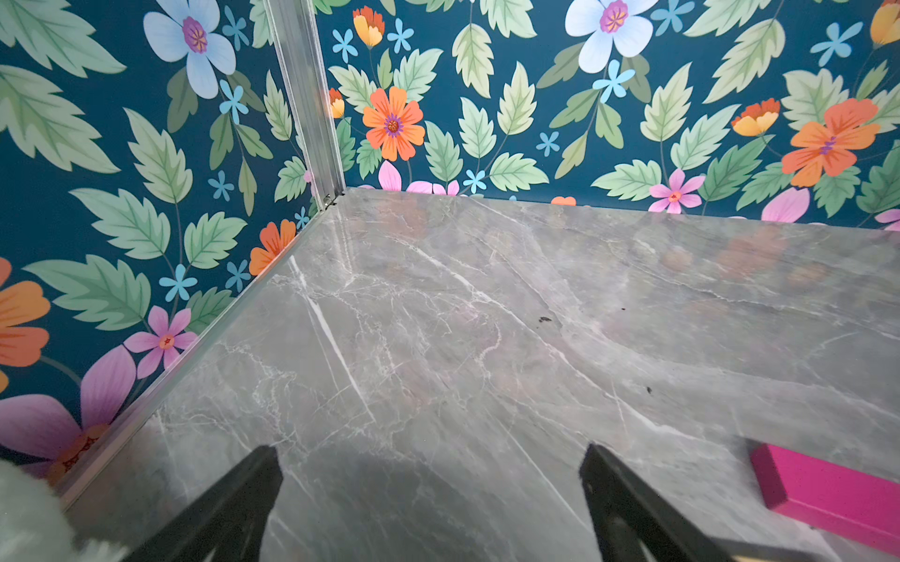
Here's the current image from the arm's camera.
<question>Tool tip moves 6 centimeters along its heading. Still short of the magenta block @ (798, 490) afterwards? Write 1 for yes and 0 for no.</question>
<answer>0</answer>
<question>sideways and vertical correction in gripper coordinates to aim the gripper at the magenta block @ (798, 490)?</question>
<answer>17.8 centimeters to the right / 6.7 centimeters down</answer>
